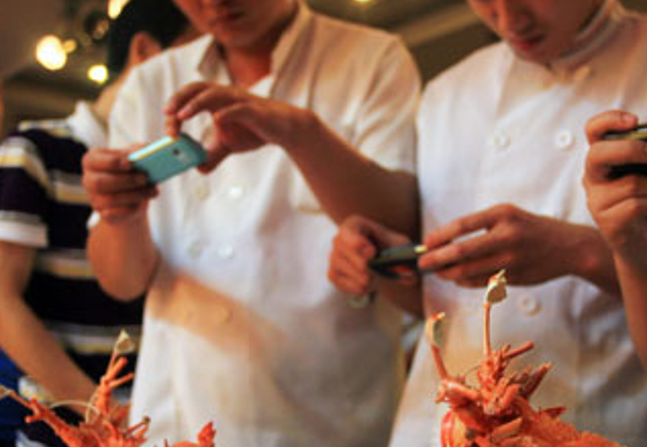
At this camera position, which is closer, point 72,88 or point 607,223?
point 607,223

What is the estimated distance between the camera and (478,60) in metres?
1.57

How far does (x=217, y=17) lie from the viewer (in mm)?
1685

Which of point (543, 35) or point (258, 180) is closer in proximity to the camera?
point (543, 35)

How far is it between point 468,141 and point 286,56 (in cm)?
42

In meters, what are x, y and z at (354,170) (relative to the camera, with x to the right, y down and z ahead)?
(0.05, -0.08, 1.46)

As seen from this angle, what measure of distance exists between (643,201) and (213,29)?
953 mm

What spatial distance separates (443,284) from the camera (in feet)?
4.80

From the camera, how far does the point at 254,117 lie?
142 centimetres

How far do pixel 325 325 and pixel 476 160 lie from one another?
0.37 metres

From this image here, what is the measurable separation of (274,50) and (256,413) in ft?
2.11

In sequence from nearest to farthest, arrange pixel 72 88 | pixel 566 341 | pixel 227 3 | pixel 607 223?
pixel 607 223
pixel 566 341
pixel 227 3
pixel 72 88

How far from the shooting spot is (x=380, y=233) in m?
1.39

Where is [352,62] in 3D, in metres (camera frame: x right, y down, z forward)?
(0.05, -0.28, 1.75)

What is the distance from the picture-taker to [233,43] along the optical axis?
177 centimetres

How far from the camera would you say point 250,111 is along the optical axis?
1.42 metres

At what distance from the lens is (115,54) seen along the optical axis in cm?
227

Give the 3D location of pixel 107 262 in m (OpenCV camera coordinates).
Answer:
(-0.35, 0.06, 1.65)

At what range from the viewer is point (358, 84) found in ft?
5.66

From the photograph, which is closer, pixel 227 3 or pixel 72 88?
pixel 227 3

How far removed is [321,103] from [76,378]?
67 cm

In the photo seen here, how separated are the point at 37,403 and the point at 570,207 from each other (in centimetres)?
74

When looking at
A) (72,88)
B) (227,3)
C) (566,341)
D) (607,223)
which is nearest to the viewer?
(607,223)
